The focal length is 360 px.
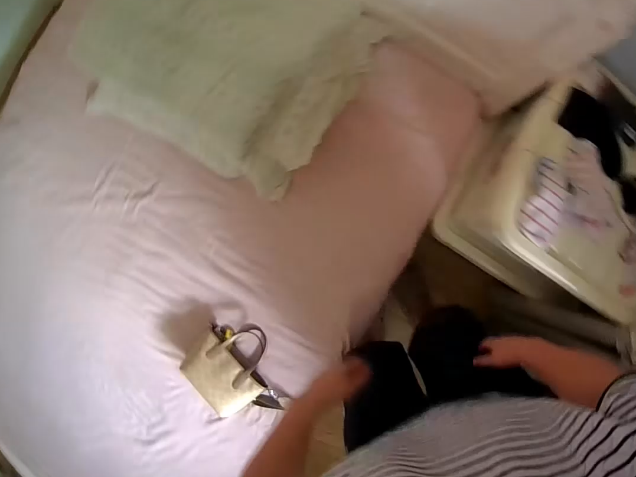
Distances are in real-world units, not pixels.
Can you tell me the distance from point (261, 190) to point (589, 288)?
0.732 metres

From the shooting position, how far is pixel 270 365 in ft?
2.778

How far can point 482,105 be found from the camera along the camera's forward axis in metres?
0.800

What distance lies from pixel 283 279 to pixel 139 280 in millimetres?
406

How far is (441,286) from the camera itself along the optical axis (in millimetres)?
1199

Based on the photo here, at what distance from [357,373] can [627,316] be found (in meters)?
0.532

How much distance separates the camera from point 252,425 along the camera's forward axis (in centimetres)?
86.8

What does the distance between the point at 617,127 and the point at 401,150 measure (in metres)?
0.494

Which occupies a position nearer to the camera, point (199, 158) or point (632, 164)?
point (632, 164)

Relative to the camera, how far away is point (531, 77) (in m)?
0.607

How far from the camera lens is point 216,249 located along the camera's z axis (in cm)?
86.4

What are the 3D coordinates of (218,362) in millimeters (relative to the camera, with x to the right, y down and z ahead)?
(-246, 285, 804)

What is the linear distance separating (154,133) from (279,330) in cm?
58.0

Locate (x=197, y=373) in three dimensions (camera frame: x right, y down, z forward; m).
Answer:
(-0.306, 0.319, 0.802)

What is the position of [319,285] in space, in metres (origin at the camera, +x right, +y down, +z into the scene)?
(0.003, 0.112, 0.862)

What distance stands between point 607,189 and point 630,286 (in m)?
0.203

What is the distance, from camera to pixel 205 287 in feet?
2.866

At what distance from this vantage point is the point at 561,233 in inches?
20.05

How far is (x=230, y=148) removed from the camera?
0.756 m
